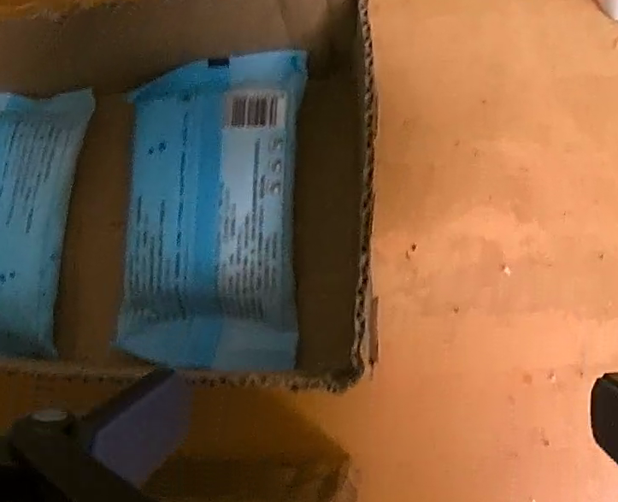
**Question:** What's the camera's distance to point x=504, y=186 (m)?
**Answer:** approximately 0.260 metres

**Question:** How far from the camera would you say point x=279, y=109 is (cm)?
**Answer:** approximately 24.9 centimetres

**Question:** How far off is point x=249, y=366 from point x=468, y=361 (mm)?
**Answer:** approximately 89 millimetres

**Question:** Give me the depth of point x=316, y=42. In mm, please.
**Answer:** approximately 246 millimetres

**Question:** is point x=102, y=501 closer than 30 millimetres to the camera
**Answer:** no

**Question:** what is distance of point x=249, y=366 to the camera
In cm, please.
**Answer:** approximately 24.7 centimetres

